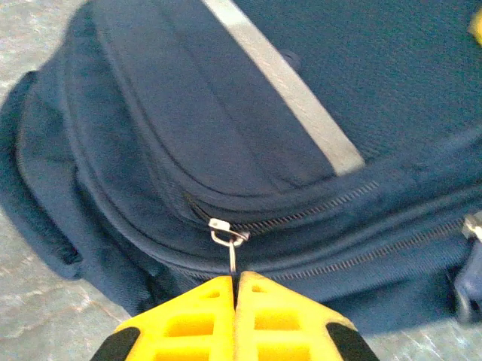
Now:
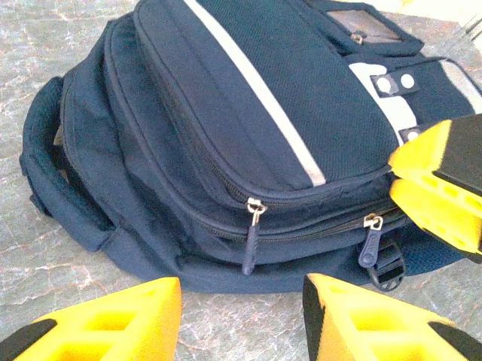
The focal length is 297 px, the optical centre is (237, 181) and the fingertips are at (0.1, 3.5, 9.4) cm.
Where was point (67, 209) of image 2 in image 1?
[31, 234]
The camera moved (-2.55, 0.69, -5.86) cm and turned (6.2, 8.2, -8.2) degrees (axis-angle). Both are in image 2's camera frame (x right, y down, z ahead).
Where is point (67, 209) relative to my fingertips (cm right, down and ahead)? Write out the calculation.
In image 1: (31, 234)
Lens distortion: small
With the camera's turn undone = (31, 234) rotated by (-6.2, -8.2, 8.2) degrees = (-54, 239)
Disparity in x = -54 - 67 = -121 px
Pixels from centre = -54 - 237 = -291 px
Depth = (focal length · move right - pixels from centre · move ahead) / disparity = (297 · (-2.55) - (-291) · (-5.86)) / (-121) = (-757.35 - 1705.26) / (-121) = -2462.61 / (-121) = 20.4 cm
Right of the camera = (x - centre x) · depth / focal length = (67 - 237) · 20.4 / 297 = -11.7 cm
Down from the camera = (y - centre y) · depth / focal length = (209 - 181) · 20.4 / 297 = 1.9 cm
Offset = (right, down, depth) - fingertips = (-11.7, 1.9, 20.4) - (0.1, 3.5, 9.4) = (-11.8, -1.6, 11.0) cm
Between the fingers? no
